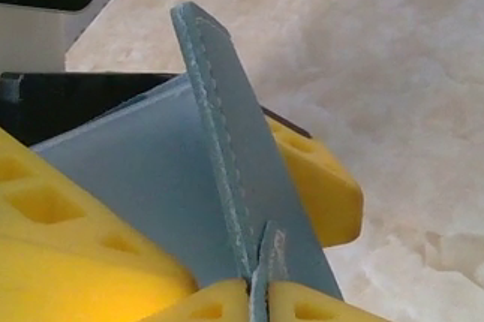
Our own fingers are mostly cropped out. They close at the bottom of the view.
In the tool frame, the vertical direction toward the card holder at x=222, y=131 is up.
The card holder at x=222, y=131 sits 31 millimetres from the gripper's fingertips.
